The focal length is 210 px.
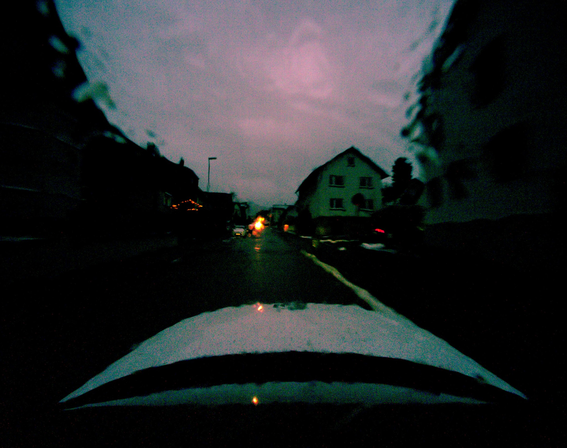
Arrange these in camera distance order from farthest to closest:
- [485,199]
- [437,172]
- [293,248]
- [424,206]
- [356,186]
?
[356,186] → [293,248] → [424,206] → [437,172] → [485,199]

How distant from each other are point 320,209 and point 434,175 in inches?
659

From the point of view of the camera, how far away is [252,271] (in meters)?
7.25

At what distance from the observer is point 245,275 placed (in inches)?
270

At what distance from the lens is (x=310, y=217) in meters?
27.2

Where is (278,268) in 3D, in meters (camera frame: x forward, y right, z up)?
(7.80, -0.33, -1.65)

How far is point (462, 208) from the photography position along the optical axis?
302 inches

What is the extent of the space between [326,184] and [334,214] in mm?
3863

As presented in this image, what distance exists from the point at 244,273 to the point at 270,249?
689 cm

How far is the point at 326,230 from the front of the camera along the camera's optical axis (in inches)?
1042

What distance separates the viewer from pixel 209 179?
20.8m

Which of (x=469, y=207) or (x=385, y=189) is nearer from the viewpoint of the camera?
(x=469, y=207)

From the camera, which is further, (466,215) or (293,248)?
(293,248)

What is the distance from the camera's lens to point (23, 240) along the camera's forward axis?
5.41 metres

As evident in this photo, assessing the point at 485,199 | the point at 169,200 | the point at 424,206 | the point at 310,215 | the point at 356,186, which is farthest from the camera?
the point at 310,215

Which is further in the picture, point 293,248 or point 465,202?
point 293,248

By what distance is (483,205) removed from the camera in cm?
645

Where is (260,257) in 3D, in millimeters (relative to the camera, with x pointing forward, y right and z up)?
(10381, -1335, -1658)

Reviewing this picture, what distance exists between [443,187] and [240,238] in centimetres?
2161

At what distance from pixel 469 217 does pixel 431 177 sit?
4.05 meters

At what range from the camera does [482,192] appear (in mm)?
6500

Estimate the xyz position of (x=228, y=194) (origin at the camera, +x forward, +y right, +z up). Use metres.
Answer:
(45.06, -12.63, 5.89)

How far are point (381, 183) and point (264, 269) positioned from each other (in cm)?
2533
